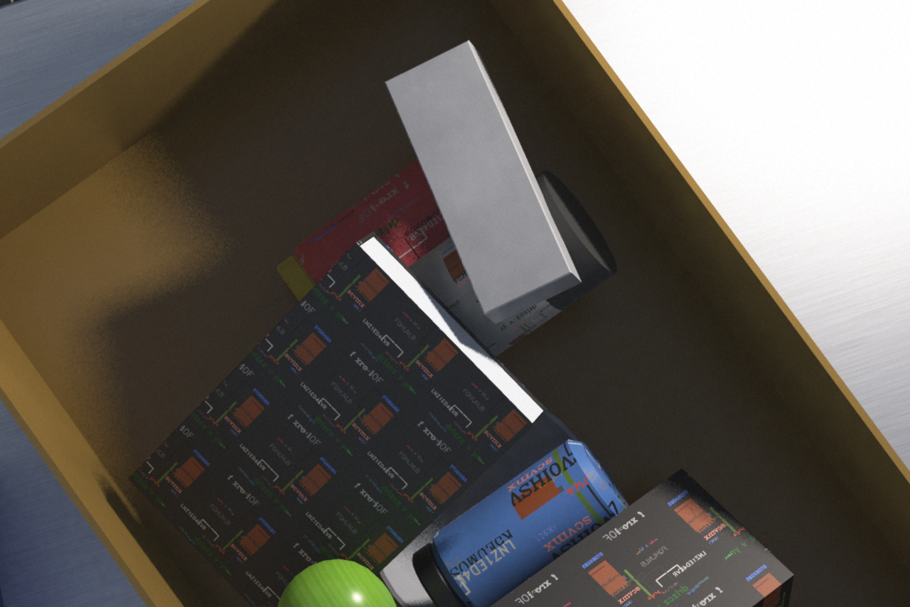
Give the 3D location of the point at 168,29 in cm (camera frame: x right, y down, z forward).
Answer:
(-16.8, -16.0, 141.7)

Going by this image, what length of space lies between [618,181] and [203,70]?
0.942 ft

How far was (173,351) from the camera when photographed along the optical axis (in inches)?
63.69

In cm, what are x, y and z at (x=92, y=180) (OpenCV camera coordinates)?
(-24.4, -8.2, 162.8)

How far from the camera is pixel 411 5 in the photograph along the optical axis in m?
1.638

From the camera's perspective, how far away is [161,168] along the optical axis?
1.628 metres

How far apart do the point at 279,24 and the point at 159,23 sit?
9.7cm

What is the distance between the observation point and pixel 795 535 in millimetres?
1608

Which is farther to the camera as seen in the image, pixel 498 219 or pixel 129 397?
pixel 129 397

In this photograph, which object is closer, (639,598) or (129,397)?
(639,598)

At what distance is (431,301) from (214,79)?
27.2cm

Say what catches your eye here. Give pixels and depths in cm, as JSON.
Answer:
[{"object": "block", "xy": [482, 183], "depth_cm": 142.6}]

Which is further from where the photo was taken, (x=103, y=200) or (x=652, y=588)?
(x=103, y=200)

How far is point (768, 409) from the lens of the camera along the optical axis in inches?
63.60

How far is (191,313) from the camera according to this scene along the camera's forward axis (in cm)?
162.0

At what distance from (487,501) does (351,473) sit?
0.100m

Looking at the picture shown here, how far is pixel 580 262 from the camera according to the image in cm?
144.1

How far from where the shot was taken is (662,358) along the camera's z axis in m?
1.618
